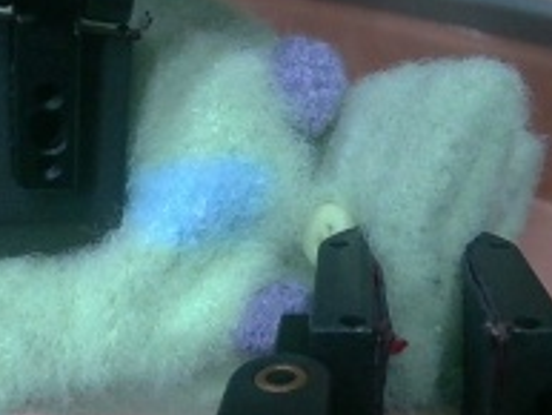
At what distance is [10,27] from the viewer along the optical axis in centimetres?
7.6

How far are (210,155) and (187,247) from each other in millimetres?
13

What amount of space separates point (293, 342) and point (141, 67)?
4.5 centimetres

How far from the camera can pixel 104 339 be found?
0.289 feet

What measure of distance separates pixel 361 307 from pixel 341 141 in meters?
0.031

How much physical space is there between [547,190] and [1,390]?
0.163 m

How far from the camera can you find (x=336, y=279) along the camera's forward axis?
0.083m

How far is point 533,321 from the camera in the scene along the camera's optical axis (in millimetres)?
71

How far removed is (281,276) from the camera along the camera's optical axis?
0.302 feet

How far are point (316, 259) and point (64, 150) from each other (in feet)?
0.124

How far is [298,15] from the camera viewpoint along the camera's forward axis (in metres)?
0.174

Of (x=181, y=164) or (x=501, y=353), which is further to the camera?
(x=181, y=164)

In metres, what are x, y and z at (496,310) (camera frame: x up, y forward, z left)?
(-0.013, 0.074, -0.027)

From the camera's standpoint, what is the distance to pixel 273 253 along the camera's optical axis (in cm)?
9.3

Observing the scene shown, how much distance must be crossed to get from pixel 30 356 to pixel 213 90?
0.147 ft

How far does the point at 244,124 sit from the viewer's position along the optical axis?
92 mm

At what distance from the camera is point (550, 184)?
18.6 cm

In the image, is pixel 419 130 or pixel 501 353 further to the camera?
pixel 419 130

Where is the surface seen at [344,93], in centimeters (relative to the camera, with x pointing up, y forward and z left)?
(1.8, 10.0, -1.1)

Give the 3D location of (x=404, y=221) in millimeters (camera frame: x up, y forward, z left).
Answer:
(-2, 91, -19)
